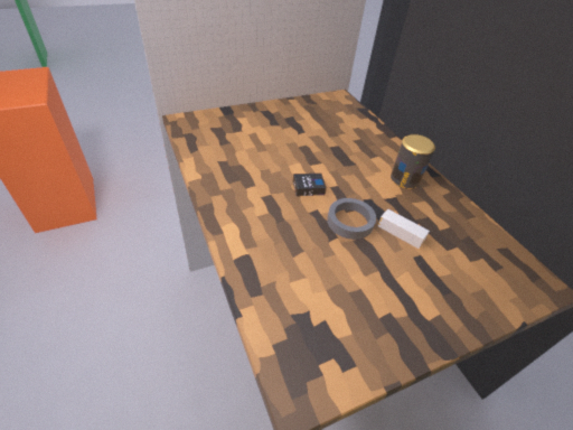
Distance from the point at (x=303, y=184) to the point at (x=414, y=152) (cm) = 26
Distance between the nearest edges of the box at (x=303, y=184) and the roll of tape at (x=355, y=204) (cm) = 5
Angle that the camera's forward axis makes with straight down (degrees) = 45
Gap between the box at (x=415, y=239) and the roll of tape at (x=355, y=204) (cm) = 1
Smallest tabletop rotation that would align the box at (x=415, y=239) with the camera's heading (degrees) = 55
